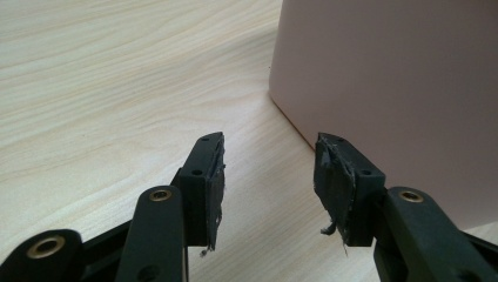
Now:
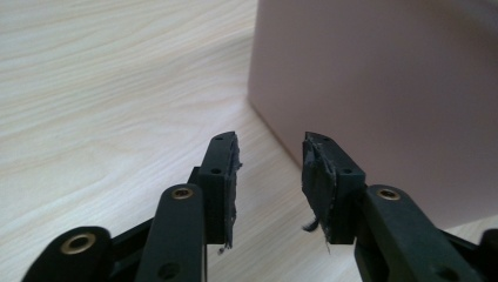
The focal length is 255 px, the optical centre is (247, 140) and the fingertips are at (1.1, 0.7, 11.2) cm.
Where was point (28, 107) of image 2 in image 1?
[54, 106]
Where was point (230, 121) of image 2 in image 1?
[252, 118]
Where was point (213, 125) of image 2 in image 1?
[235, 121]
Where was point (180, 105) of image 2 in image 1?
[201, 102]
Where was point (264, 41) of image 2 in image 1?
[286, 40]
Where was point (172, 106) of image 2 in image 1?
[193, 103]
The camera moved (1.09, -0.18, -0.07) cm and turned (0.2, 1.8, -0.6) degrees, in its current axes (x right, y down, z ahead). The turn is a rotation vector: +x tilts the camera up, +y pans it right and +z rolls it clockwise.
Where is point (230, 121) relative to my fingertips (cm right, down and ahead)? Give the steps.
Match in image 1: (252, 118)
Lens distortion: small
With the camera's turn undone = (252, 118) rotated by (-0.2, -1.8, 0.6) degrees = (244, 119)
Disparity in x = 244 - 230 = 14 px
Pixels from centre = 244 - 247 = -3 px
Depth = (focal length * move right - pixels from centre * move ahead) / disparity = (255 * 1.09 - (-3) * (-0.07)) / 14 = (277.95 - 0.21) / 14 = 277.74 / 14 = 19.8 cm
Right of the camera = (x - centre x) * depth / focal length = (230 - 247) * 19.8 / 255 = -1.3 cm
Down from the camera = (y - centre y) * depth / focal length = (121 - 140) * 19.8 / 255 = -1.5 cm
Offset = (right, down, depth) - fingertips = (-1.3, -1.5, 19.8) - (1.1, 0.7, 11.2) = (-2.4, -2.2, 8.6) cm
If I closed now, would that point be between the fingertips? no
